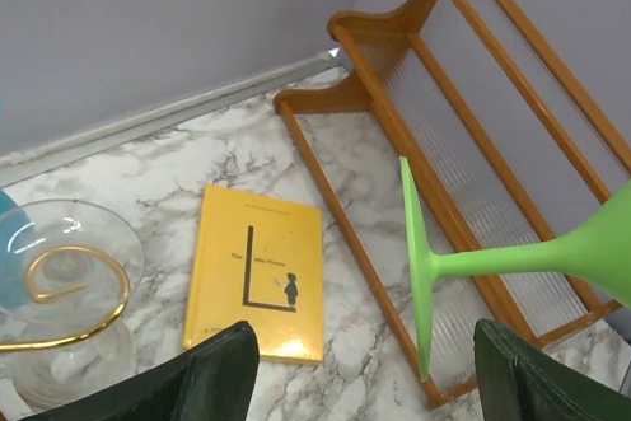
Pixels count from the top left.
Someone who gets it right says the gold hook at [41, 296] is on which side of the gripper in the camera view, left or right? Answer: left
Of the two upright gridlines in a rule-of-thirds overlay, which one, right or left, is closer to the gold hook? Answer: left
